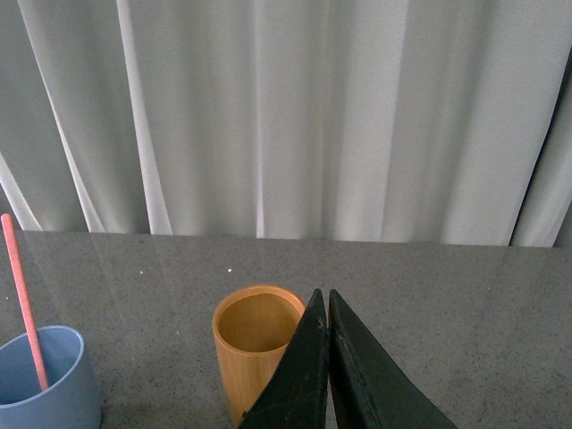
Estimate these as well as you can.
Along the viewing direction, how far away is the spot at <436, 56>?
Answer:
48.2 cm
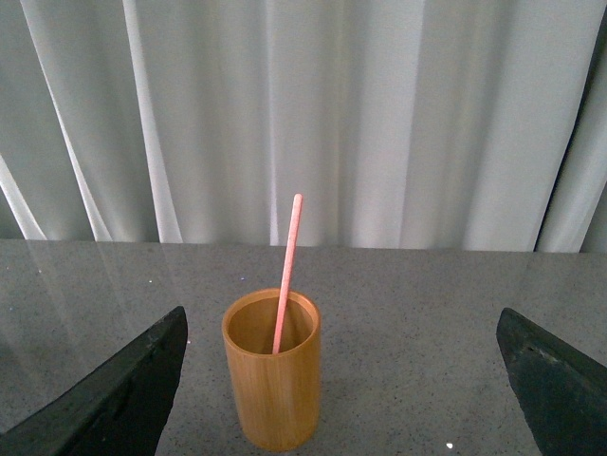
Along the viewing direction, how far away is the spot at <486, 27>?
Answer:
47.8 cm
